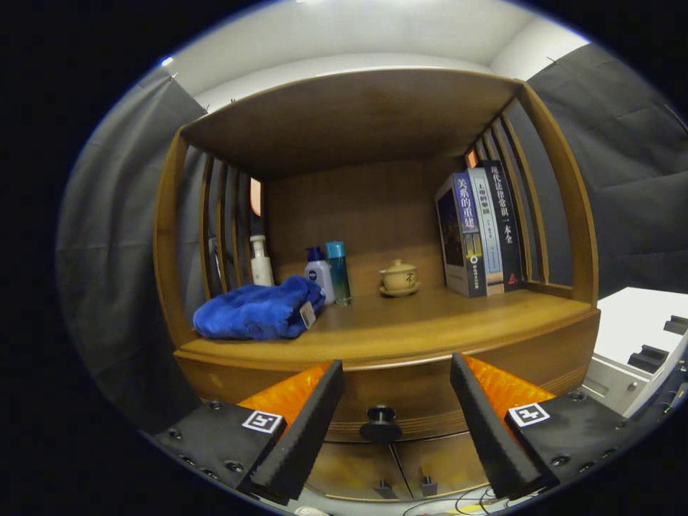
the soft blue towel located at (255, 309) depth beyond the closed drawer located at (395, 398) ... 10 cm
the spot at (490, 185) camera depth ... 35 cm
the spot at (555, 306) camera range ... 20 cm
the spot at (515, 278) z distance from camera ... 34 cm
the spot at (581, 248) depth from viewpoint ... 17 cm
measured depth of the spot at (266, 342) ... 29 cm
